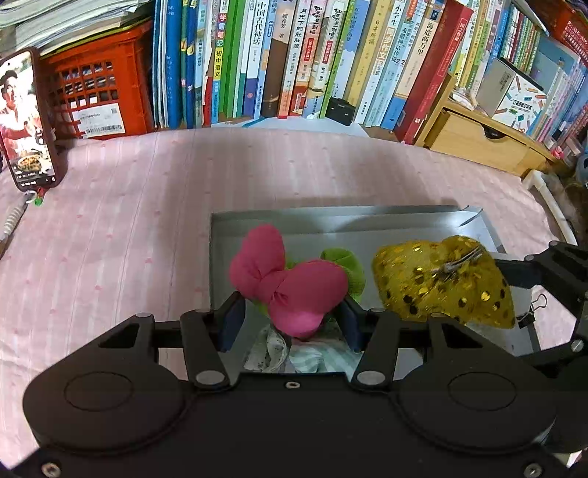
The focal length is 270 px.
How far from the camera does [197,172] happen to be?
0.26 meters

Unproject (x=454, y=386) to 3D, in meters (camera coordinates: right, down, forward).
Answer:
(0.038, 0.037, 0.049)

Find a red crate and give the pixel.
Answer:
(96, 88)

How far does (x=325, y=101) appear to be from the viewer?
34.2cm

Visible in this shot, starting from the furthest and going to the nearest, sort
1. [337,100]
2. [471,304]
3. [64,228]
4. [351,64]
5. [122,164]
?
1. [337,100]
2. [351,64]
3. [122,164]
4. [64,228]
5. [471,304]

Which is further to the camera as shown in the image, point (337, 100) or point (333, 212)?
point (337, 100)

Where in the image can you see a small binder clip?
[533, 309]

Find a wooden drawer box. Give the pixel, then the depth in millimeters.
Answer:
[478, 140], 339 millimeters

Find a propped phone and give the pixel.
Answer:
(28, 121)

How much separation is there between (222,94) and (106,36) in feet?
0.53

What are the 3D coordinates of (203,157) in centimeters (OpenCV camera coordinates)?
(-9.3, -7.7, 27.0)

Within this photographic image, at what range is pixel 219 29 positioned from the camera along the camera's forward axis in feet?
0.71

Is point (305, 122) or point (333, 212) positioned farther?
point (305, 122)

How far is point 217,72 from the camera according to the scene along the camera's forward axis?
26.1cm

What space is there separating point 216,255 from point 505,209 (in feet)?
1.35

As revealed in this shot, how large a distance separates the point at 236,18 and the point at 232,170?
6.55 inches

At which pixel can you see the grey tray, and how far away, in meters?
(331, 217), 0.226 meters

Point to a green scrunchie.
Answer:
[350,268]

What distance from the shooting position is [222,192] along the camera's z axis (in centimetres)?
25.0

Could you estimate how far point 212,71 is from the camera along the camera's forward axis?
0.842 feet

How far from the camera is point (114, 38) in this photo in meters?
0.16

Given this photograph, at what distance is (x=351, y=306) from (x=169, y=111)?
0.29m

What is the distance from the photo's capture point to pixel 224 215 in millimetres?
197
